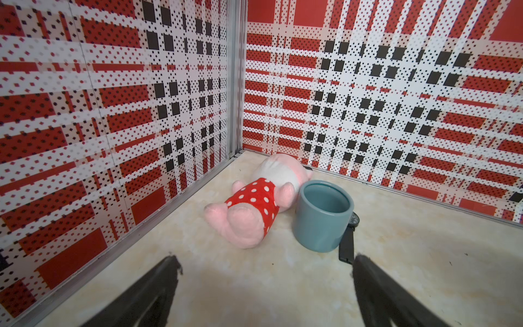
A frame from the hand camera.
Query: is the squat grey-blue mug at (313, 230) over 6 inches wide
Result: no
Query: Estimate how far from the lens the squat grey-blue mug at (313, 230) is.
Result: It's 25.4 centimetres away.
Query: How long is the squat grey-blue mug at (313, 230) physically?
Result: Looks like 10.0 centimetres.
